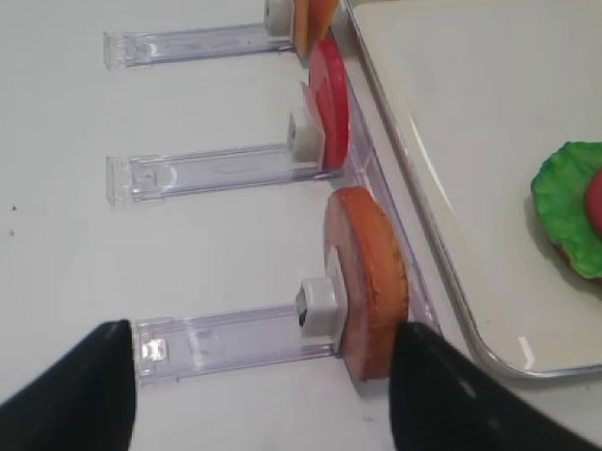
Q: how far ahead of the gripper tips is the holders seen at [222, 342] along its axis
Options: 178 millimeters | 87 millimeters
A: 178 millimeters
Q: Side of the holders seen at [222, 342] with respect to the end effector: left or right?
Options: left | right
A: left
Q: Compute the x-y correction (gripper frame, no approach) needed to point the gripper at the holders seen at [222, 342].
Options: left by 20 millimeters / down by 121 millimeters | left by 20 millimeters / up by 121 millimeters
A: left by 20 millimeters / down by 121 millimeters
